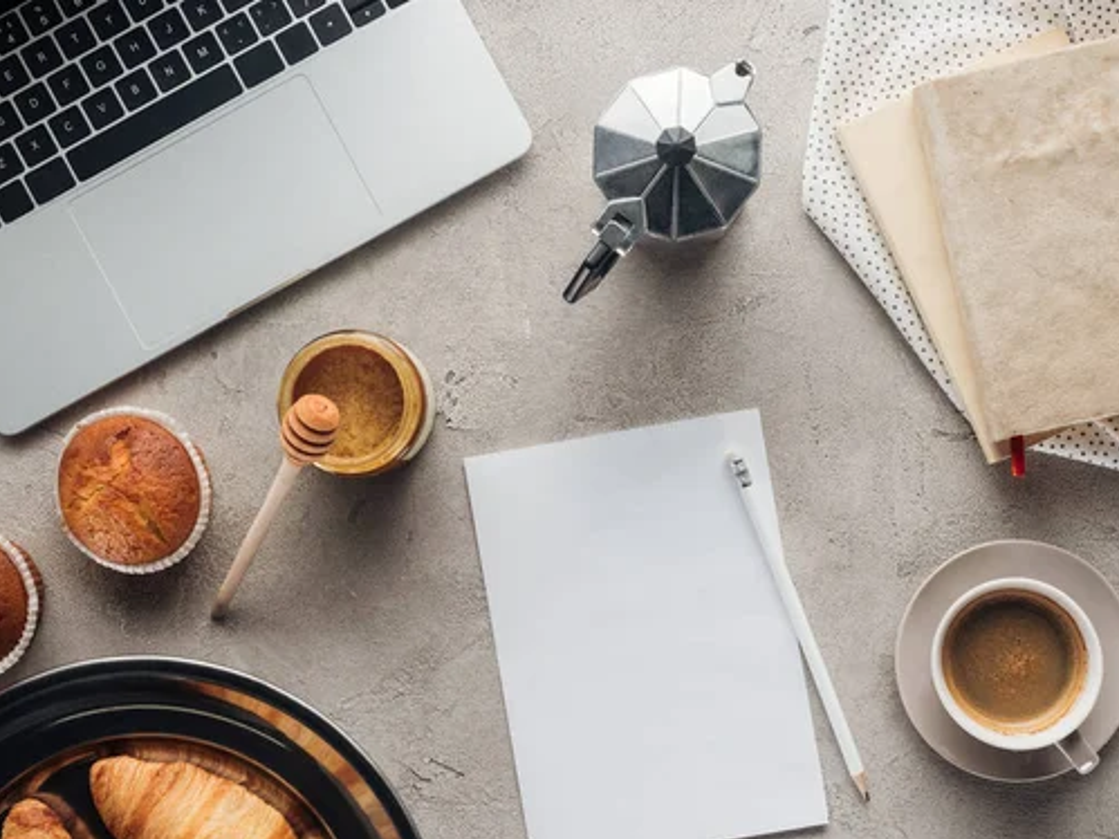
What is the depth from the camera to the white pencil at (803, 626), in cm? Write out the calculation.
Edges: (733, 452), (867, 800)
Physical size across the line of sight ≈ 24.4 cm
Size in pixels = √((867 - 733)² + (800 - 452)²) = 373 px
Focal length ≈ 1450 px
Depth = focal length × physical size / size in pixels = 1450 × 24.4 / 373 = 94.9 cm
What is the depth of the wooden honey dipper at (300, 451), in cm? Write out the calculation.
Edges: (305, 394), (220, 617)
Physical size across the line of sight ≈ 13.6 cm
Size in pixels = √((305 - 220)² + (617 - 394)²) = 239 px
Depth = focal length × physical size / size in pixels = 1450 × 13.6 / 239 = 82.5 cm
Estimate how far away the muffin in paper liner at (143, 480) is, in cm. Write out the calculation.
Edges: (134, 407), (134, 575)
Physical size across the line of sight ≈ 10.6 cm
Size in pixels = 575 - 407 = 168 px
Depth = focal length × physical size / size in pixels = 1450 × 10.6 / 168 = 91.5 cm
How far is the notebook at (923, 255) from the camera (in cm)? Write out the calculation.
Edges: (994, 54), (994, 465)
Physical size across the line of sight ≈ 26.6 cm
Size in pixels = 465 - 54 = 411 px
Depth = focal length × physical size / size in pixels = 1450 × 26.6 / 411 = 93.8 cm
